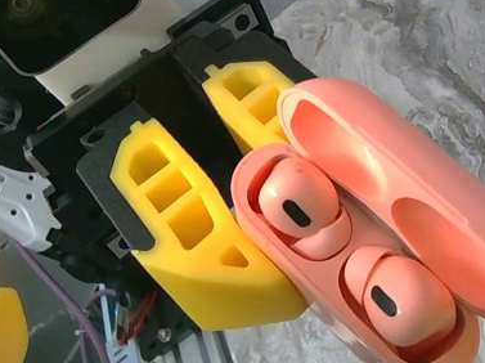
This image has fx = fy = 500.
Relative to the gripper's current aim, how far over and up or down is the charging case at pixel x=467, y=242?
That's 3.4cm to the right and 1.6cm up.

How far from the camera would you say the charging case is?
8.6cm from the camera.

